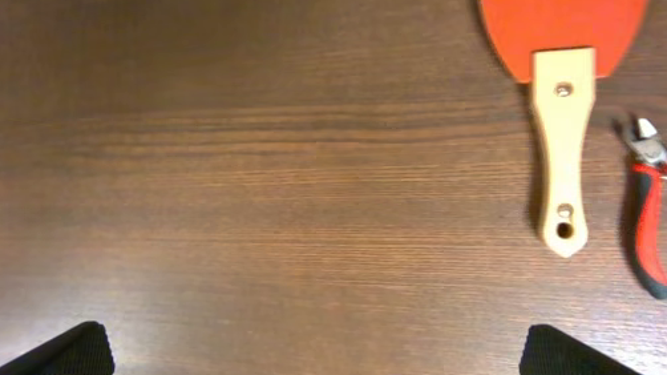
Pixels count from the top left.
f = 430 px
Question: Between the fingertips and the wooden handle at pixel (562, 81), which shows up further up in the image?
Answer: The wooden handle at pixel (562, 81) is further up in the image.

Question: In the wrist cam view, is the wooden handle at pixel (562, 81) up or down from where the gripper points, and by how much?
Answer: 19 mm up relative to the gripper axis.

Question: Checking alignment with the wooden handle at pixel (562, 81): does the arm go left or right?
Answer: I'm going with right.

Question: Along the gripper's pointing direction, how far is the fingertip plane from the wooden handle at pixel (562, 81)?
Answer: 202 mm.

